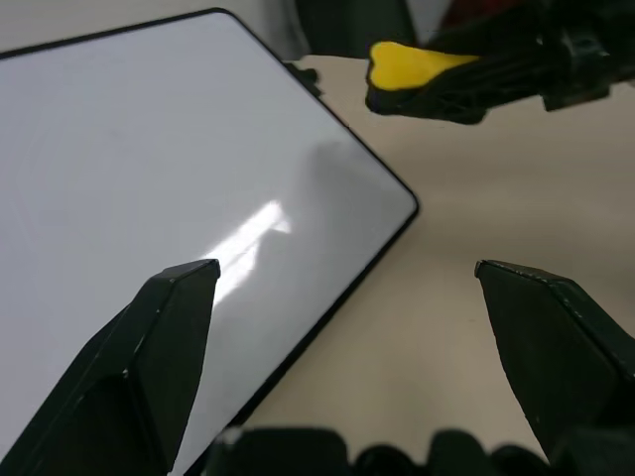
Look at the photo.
### Which would the camera see as farther away: the spot at 274,292 or the spot at 552,316?
(1) the spot at 274,292
(2) the spot at 552,316
1

### how far away is the spot at 596,329 from the camera in this shot
(1) 26.7 centimeters
(2) 13.2 centimeters
(3) 3.2 centimeters
(4) 6.5 centimeters
4

### Tell me the distance between the spot at 18,443 and the spot at 571,405.
(1) 8.7 centimeters
(2) 2.0 centimeters
(3) 0.9 centimeters
(4) 4.1 centimeters
1

### Tell me how far it is between the spot at 552,316 and the spot at 257,179.
(1) 8.1 centimeters
(2) 17.1 centimeters
(3) 36.3 centimeters
(4) 76.9 centimeters
2

### Say which is more distant from the camera: the spot at 624,63 or the spot at 571,405.
(1) the spot at 571,405
(2) the spot at 624,63
2

### Answer this for the image: the spot at 18,443 closer to the camera than the spot at 257,179?
(1) Yes
(2) No
1

